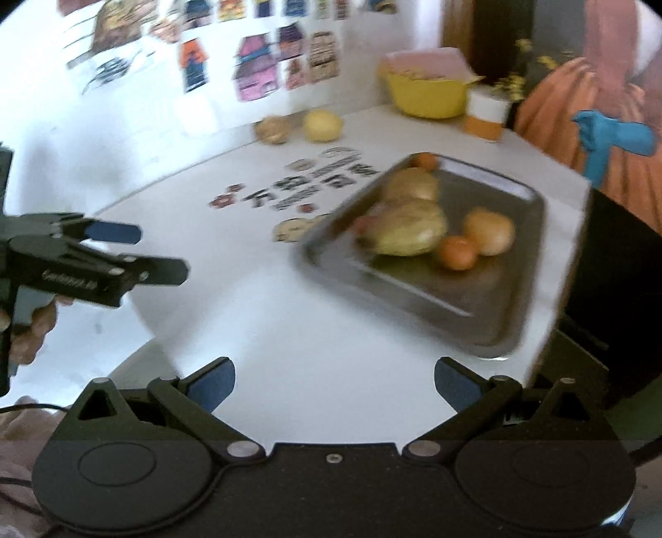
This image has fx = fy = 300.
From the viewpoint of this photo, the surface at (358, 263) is twenty-seven centimetres away.
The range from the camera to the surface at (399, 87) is fifty-one centimetres.
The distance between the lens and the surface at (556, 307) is twenty-three centimetres.
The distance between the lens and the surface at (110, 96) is twenty-six centimetres.
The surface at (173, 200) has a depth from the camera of thirty-five centimetres.
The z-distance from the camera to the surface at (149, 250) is twenty-nine centimetres.
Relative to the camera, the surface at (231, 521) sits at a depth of three centimetres.
